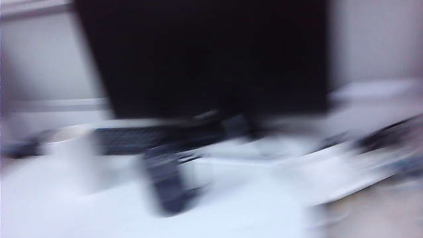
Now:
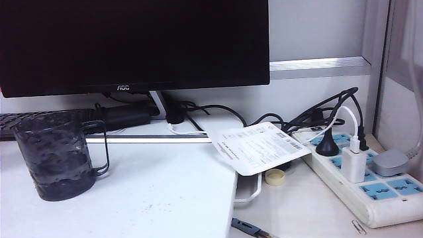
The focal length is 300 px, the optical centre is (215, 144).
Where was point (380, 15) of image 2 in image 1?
out of view
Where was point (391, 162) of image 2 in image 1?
out of view
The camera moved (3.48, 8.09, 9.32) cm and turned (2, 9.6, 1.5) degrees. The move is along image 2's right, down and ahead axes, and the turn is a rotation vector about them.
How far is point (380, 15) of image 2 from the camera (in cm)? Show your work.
Match in image 1: out of view, so can't triangulate
Depth ≈ 53.5 cm
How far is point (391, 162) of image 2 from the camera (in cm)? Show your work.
Match in image 1: out of view, so can't triangulate
Depth ≈ 42.1 cm
